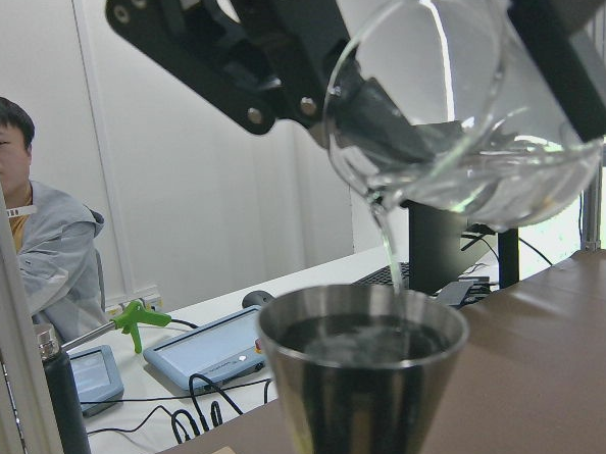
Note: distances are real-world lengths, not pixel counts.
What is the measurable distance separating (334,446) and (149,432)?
690 millimetres

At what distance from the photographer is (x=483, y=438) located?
542 mm

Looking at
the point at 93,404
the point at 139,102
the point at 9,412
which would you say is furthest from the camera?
the point at 139,102

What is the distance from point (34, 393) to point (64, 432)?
0.255m

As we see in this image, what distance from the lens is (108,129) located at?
2294mm

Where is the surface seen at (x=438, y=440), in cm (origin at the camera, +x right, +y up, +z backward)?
(15.6, -24.6, -54.6)

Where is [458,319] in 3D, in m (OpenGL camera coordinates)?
(0.085, -0.051, -0.258)

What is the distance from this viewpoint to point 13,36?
79.74 inches

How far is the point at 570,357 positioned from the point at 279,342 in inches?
23.74

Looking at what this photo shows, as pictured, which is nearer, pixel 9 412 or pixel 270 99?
pixel 270 99

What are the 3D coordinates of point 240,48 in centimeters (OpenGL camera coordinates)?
(-2.7, 7.7, -20.4)

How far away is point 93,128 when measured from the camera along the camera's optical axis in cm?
225.8

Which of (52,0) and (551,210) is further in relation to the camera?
(52,0)

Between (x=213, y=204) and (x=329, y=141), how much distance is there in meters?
2.533

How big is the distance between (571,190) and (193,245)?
100.13 inches

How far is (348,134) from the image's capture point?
7.09 inches

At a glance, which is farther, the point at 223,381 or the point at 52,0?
the point at 52,0

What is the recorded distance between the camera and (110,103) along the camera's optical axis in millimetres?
2282

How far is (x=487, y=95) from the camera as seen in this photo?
15.8 centimetres

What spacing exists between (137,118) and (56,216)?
4.258 feet

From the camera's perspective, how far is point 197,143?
2.563 metres

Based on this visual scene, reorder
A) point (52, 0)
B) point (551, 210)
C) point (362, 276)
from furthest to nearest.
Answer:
point (52, 0) → point (362, 276) → point (551, 210)

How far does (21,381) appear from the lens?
45.0cm
